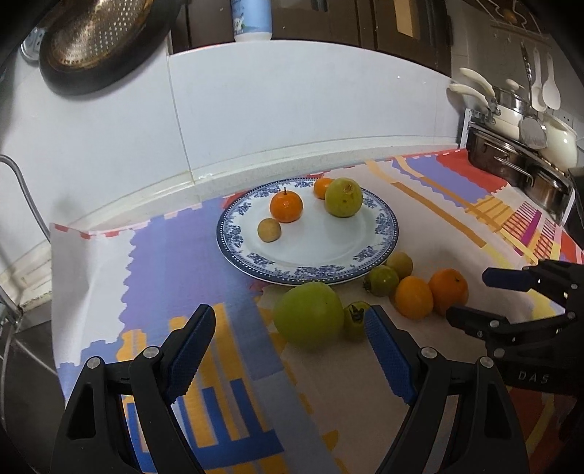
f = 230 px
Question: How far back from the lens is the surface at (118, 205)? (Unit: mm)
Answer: 277 millimetres

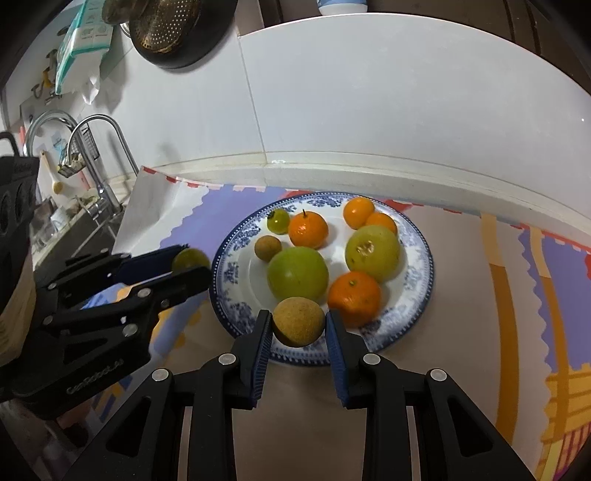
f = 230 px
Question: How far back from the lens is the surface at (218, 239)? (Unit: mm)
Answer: 281 millimetres

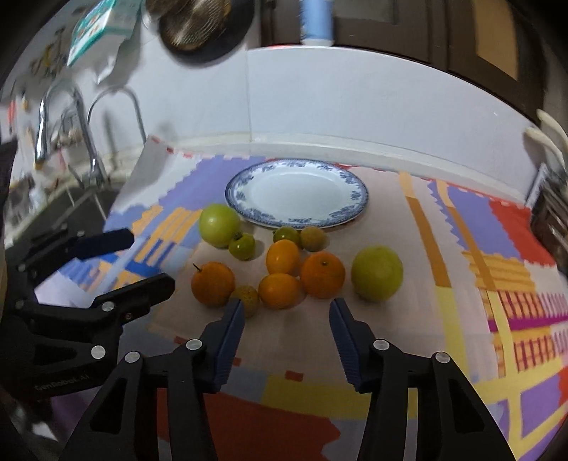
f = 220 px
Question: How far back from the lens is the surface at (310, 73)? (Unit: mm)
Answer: 313 millimetres

